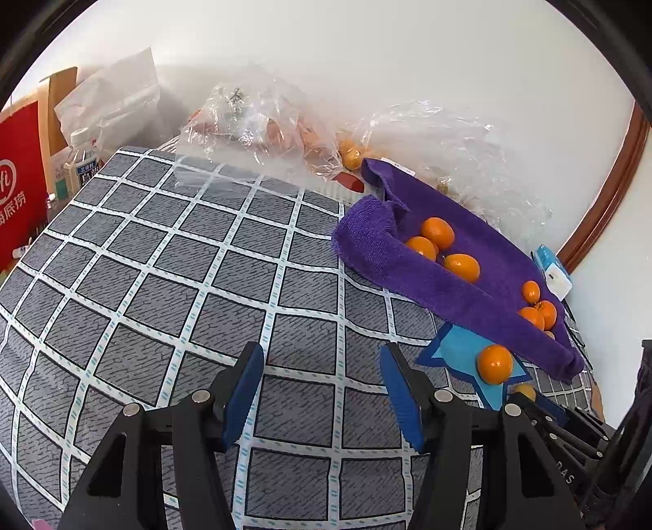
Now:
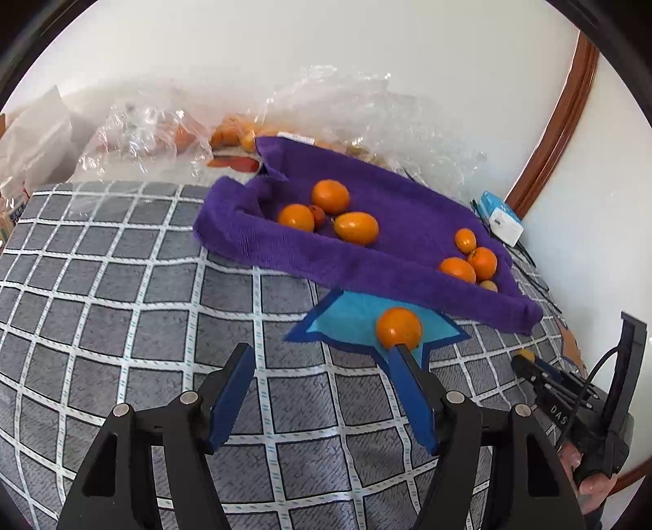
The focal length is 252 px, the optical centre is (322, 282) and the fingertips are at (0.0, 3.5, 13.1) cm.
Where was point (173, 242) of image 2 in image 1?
[303, 246]
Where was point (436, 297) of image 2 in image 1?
[515, 340]
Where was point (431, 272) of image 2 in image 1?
[520, 318]
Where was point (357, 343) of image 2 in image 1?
[464, 372]
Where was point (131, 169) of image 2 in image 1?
[245, 157]
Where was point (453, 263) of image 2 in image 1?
[531, 311]
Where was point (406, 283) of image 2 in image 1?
[498, 324]
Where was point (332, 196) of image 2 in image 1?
[442, 234]
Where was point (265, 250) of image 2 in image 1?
[399, 275]
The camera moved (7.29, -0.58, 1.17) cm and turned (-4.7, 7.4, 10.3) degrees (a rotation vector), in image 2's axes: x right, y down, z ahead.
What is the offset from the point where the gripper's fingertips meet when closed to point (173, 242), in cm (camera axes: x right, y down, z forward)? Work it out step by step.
In image 1: (303, 246)
Lens distortion: too large to triangulate
Depth by eye: about 17.0 cm
Right of the camera: about -11.6 cm
Down from the camera: about -3.1 cm
From the fingertips = (right, down, depth) - fingertips = (-11.6, -3.1, 17.0) - (0.0, 3.5, 13.1) = (-11.6, -6.6, 3.9) cm
Between the fingers? no
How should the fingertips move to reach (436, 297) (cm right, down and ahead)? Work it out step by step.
In image 1: (515, 340)
Lens distortion: too large to triangulate
Depth by eye: about 20.6 cm
Right of the camera: about 10.1 cm
Down from the camera: about 1.3 cm
From the fingertips = (right, down, depth) - fingertips = (10.1, 1.3, 20.6) - (0.0, 3.5, 13.1) = (10.1, -2.2, 7.5) cm
Between the fingers? no
